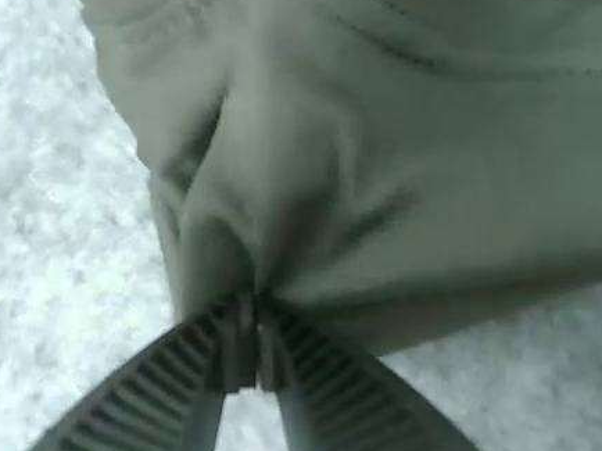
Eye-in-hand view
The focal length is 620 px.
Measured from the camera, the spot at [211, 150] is 12 cm away.
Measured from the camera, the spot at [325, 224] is 12 cm away.
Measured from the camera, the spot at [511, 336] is 13 cm away.
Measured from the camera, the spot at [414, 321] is 12 cm away.
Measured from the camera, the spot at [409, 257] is 12 cm away.
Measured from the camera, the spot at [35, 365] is 14 cm away.
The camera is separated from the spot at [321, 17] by 12 cm.
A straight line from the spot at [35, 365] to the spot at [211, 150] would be 7 cm long.
